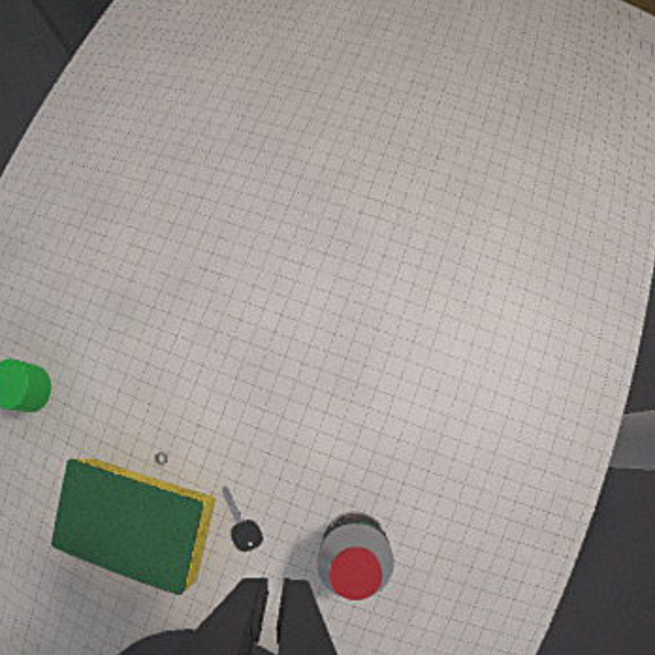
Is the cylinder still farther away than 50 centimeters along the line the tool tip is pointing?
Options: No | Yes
No
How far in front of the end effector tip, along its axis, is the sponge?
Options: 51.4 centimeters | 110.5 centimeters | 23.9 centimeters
23.9 centimeters
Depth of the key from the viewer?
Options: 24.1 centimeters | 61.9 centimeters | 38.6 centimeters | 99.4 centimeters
38.6 centimeters
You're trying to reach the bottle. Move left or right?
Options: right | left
right
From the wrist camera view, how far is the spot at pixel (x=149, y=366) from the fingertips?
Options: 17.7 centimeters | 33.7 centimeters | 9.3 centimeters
33.7 centimeters
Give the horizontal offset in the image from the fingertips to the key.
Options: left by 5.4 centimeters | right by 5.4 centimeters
left by 5.4 centimeters
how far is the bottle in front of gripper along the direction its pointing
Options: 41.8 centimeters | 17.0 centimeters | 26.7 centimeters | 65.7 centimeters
17.0 centimeters
